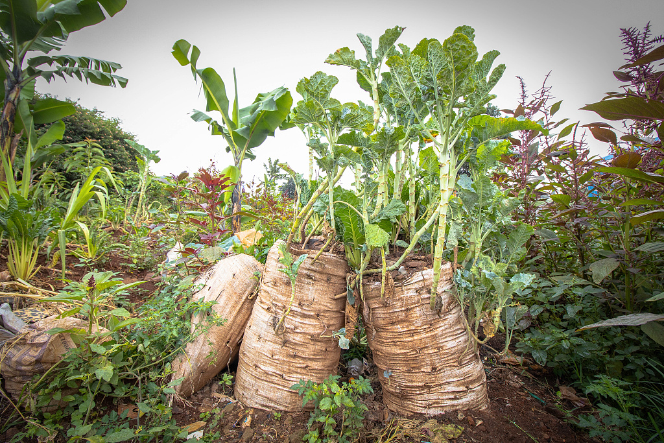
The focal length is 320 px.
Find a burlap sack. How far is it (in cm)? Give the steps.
Pixel: (299, 334)
Edges: (260, 408), (324, 253)
Apparent span = sqrt((324 - 260)**2 + (408 - 253)**2) = 168 px
Real span ~ 71.8 cm
Depth = focal length * real span / apparent span = 320 * 71.8 / 168 = 136.8 cm
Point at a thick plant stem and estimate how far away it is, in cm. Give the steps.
Pixel: (441, 218)
Edges: (432, 308), (448, 150)
Apparent span = sqrt((448 - 432)**2 + (308 - 150)**2) = 159 px
Real span ~ 54.1 cm
Depth = focal length * real span / apparent span = 320 * 54.1 / 159 = 108.9 cm
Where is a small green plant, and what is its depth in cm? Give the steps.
Pixel: (292, 275)
Edges: (282, 333), (285, 244)
Apparent span = sqrt((285 - 282)**2 + (333 - 244)**2) = 89 px
Real span ~ 35.0 cm
Depth = focal length * real span / apparent span = 320 * 35.0 / 89 = 125.8 cm
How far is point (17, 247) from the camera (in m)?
2.021
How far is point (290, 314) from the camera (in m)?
1.356
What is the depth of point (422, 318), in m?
1.219
